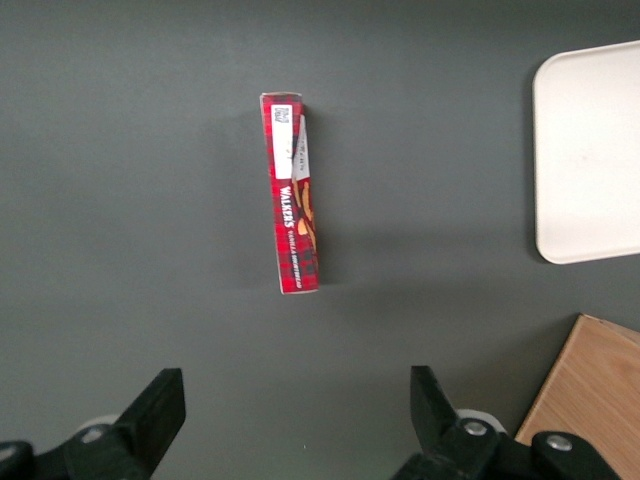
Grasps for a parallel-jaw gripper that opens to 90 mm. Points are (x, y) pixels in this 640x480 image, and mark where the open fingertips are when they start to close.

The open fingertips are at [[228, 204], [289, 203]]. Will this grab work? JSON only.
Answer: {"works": false, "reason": "finger_hits_object"}

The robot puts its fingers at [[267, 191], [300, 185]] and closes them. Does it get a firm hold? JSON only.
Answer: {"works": true}

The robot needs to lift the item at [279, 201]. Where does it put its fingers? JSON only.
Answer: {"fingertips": [[266, 199], [306, 195]]}

